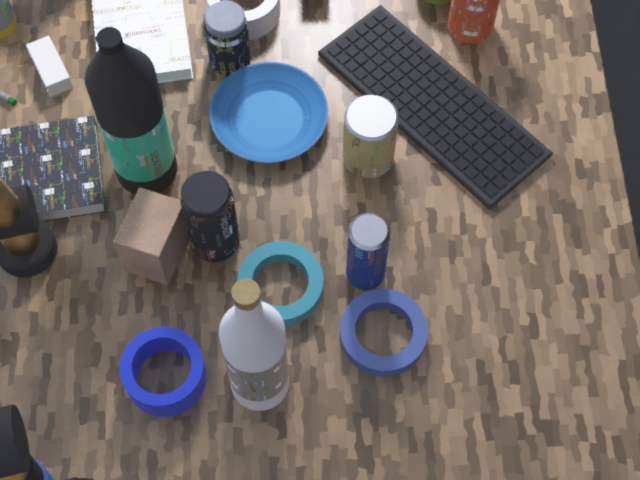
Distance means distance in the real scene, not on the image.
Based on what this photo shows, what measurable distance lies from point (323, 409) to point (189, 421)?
17.3 centimetres

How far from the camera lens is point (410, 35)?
63.87 inches

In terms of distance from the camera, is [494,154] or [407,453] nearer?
[407,453]

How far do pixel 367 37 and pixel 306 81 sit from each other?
123 millimetres

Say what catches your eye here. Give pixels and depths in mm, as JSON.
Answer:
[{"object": "bottle", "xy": [131, 114], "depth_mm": 1334}, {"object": "keyboard", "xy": [437, 106], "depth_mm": 1567}]

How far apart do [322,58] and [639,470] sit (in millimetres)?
741

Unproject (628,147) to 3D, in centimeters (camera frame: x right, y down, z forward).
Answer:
(73.0, -21.9, 253.9)

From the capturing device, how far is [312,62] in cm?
162.1

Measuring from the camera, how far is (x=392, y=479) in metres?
1.34

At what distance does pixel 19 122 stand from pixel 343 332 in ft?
1.91

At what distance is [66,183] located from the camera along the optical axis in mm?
1499

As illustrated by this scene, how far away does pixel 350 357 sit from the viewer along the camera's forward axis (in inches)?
55.03

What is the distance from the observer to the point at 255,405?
4.474ft

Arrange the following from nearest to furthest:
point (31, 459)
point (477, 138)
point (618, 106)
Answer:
point (31, 459) < point (477, 138) < point (618, 106)

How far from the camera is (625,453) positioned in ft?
4.46

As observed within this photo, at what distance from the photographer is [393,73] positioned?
5.223 feet

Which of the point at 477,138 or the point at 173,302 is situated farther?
the point at 477,138

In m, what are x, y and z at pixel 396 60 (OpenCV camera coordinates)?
(0.114, -0.268, 1.602)
